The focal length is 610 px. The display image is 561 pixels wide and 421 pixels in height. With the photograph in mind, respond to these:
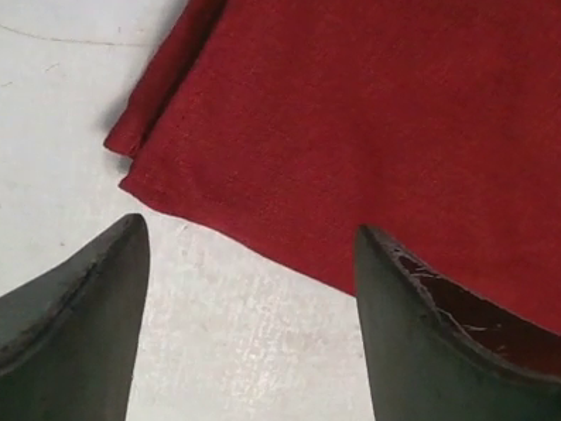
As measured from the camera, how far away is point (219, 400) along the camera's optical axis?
0.316 m

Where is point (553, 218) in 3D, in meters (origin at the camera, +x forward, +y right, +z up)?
(0.278, 0.122, -0.003)

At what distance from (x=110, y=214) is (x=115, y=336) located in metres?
0.125

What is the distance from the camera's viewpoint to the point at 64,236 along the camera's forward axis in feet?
0.782

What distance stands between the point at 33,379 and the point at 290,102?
157 mm

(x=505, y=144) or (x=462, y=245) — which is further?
(x=462, y=245)

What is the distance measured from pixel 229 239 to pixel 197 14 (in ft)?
0.318

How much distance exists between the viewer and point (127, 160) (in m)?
0.224

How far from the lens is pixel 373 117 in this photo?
229mm

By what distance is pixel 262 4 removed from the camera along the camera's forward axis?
19.3cm

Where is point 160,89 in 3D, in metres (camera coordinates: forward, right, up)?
(0.206, -0.042, 0.042)

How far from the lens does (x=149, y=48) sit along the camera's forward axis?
7.85 inches

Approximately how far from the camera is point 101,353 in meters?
0.107

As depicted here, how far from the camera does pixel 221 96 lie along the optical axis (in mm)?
207

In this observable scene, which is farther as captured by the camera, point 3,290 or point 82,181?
point 3,290

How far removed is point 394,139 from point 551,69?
0.211ft

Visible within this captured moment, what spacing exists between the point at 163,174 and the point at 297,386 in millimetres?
152

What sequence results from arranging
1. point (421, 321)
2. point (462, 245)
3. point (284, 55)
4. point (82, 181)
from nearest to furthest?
point (421, 321), point (284, 55), point (82, 181), point (462, 245)

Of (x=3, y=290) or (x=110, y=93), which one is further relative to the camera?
(x=3, y=290)

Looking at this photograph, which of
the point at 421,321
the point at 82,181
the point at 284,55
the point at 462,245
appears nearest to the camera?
the point at 421,321

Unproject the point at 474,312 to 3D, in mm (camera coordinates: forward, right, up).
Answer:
(92, 28, -15)

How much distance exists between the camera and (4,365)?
0.221 feet

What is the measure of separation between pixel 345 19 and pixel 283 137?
1.90 inches
